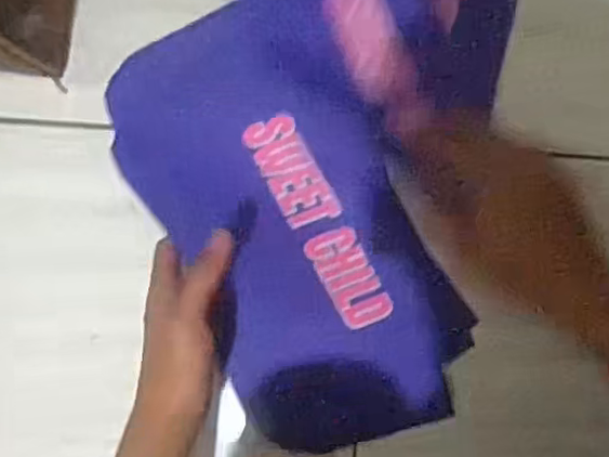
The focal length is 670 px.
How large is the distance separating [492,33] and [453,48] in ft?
0.110

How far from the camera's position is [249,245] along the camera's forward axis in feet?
1.653

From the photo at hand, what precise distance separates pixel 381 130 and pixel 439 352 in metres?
0.176

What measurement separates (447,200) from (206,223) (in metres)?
0.182

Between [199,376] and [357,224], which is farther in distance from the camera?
[357,224]

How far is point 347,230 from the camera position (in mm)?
508

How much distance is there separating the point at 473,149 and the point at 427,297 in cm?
12.0

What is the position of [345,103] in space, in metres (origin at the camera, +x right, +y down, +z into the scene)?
(0.031, -0.091, 0.495)

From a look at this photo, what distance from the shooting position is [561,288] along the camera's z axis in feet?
1.693

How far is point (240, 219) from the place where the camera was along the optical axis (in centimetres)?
50.1

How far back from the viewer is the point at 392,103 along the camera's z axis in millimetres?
491

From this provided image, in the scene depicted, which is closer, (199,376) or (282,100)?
(199,376)

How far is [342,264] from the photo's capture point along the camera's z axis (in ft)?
1.655

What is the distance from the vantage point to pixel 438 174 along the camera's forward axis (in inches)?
19.82

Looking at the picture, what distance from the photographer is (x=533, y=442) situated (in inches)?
20.19

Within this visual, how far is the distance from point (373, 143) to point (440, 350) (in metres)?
0.168

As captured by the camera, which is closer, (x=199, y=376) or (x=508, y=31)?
(x=199, y=376)

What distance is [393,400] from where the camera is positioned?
50.9 cm

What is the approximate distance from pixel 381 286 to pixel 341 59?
0.556 feet

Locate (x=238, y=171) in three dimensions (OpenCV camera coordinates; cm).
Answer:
(-4.7, -4.2, 50.6)

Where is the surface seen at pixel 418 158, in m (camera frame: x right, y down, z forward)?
(0.086, -0.053, 0.498)
